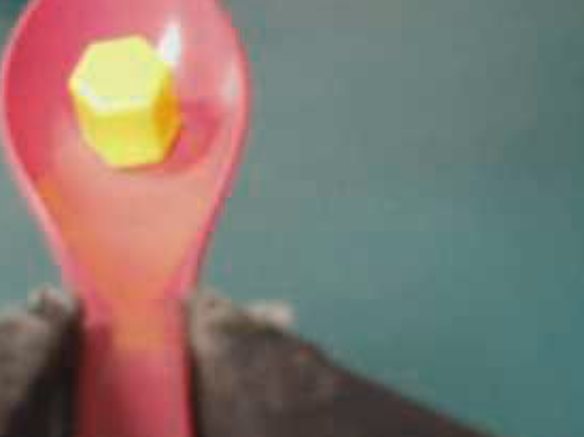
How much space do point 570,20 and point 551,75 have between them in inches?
1.50

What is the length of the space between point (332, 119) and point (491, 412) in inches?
5.77

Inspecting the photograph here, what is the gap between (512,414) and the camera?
1.424 ft

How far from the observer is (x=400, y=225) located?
49.3cm

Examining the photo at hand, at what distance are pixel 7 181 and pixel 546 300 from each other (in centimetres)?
19.7

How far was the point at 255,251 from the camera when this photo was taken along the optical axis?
0.48 metres

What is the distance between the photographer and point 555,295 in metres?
0.47

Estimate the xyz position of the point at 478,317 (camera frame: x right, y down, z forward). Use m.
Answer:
(0.061, 0.033, 0.462)

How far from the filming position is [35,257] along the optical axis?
18.79 inches

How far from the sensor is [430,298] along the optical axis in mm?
468

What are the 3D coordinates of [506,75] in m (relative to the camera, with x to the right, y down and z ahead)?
(0.083, -0.056, 0.553)

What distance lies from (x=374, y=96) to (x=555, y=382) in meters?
0.15

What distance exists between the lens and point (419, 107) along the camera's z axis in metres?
0.54

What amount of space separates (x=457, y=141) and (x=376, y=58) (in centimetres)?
5.7

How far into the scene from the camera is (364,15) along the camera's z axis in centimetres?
58.0

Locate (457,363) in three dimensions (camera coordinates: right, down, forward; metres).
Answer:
(0.053, 0.047, 0.448)

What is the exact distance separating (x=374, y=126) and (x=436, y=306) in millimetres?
93

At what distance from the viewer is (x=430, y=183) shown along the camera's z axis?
1.667 ft
